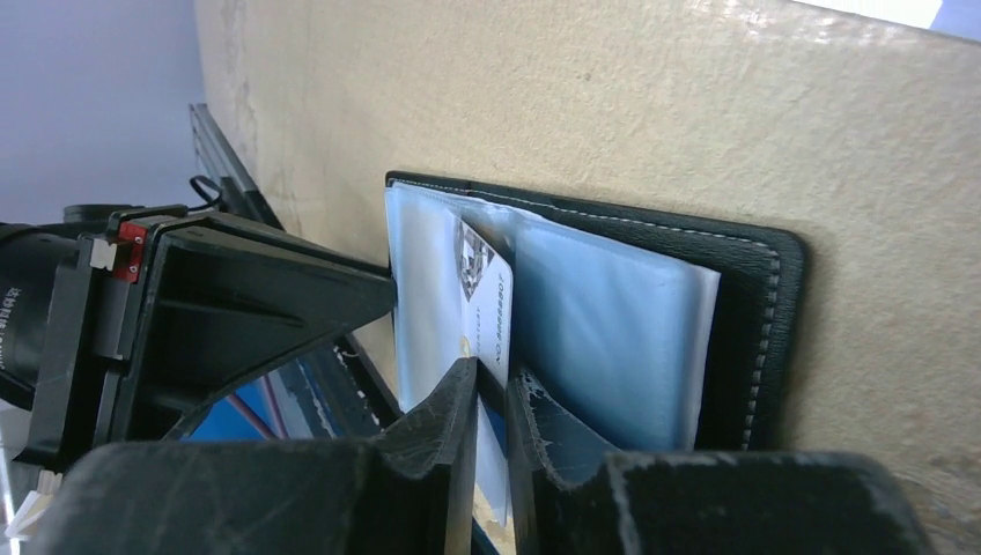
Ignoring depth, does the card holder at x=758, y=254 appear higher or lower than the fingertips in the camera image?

higher

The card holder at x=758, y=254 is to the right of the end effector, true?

yep

